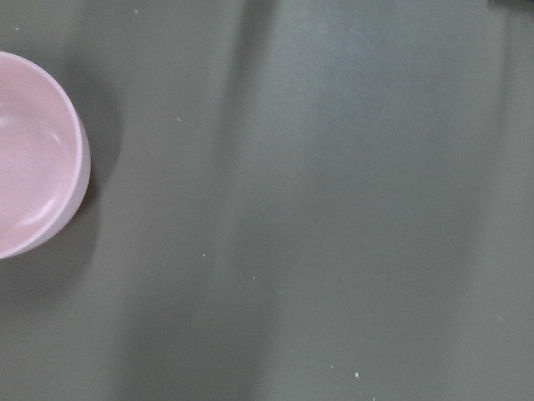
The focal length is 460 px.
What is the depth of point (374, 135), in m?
0.345
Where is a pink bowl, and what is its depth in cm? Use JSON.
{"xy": [32, 147], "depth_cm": 33.8}
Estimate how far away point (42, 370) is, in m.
0.320
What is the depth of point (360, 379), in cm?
32.3
